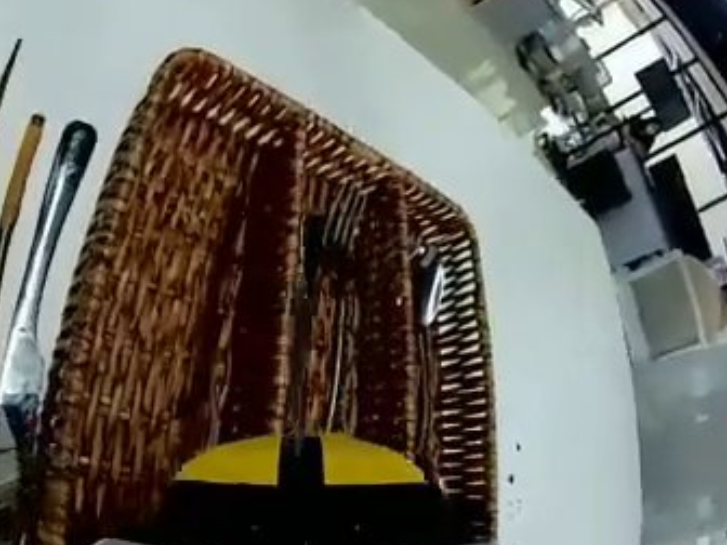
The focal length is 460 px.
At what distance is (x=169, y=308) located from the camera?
0.206 meters

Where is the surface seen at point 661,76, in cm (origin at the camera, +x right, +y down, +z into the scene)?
(274.8, -163.1, 318.9)

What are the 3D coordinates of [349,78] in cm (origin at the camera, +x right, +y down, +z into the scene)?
(-1.0, -18.2, 40.4)

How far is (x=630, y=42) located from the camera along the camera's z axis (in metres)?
4.687

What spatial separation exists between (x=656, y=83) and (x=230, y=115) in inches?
170.57

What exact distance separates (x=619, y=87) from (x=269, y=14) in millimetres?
5999

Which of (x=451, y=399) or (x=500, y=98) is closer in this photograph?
(x=451, y=399)

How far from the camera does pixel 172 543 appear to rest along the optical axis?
0.062 m

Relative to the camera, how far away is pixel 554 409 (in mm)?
498

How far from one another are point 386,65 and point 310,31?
0.111m

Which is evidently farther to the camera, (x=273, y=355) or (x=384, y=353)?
(x=384, y=353)

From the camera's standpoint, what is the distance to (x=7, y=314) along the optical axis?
0.492ft

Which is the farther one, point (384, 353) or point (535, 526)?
point (535, 526)

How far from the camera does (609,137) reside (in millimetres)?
4100

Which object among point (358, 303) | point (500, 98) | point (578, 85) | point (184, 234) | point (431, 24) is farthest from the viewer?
point (578, 85)

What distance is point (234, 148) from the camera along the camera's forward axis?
26.5 cm

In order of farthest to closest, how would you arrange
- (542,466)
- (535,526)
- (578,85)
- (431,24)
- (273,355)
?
(578,85) > (431,24) > (542,466) > (535,526) > (273,355)

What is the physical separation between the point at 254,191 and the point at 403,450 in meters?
0.169

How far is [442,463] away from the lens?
29.6 centimetres

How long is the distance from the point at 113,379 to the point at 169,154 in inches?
5.01

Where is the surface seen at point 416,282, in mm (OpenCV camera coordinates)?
(37, 7, 316)

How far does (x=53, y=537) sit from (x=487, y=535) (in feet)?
0.807

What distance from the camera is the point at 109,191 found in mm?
160
